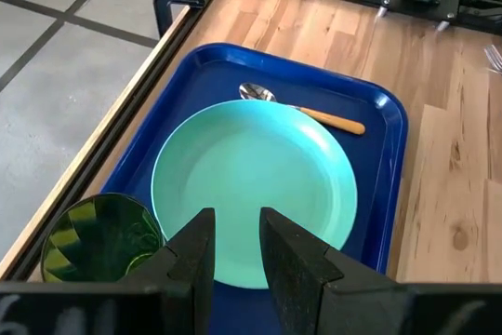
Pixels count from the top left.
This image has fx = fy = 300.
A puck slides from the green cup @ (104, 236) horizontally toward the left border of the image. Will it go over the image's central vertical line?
no

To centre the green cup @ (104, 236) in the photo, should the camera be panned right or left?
left

